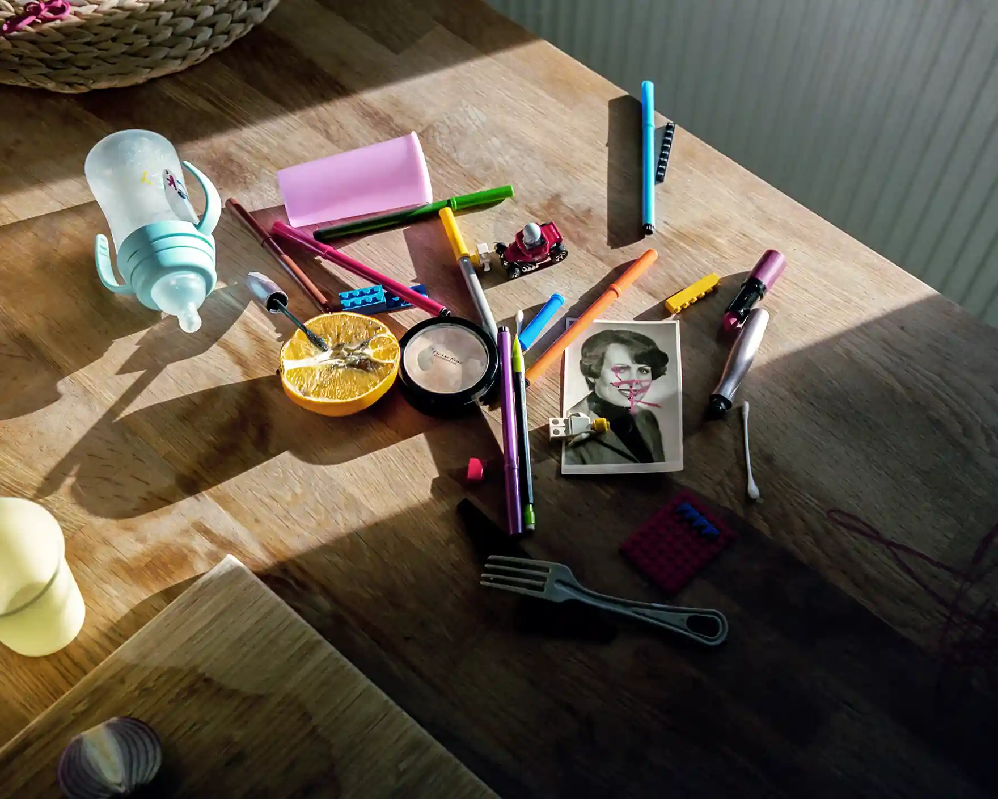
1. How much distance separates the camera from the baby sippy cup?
977 millimeters
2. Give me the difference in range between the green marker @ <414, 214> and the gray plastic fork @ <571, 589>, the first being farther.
150 millimeters
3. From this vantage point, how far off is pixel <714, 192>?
1099 millimeters
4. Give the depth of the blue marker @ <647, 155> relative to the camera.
1105 millimeters
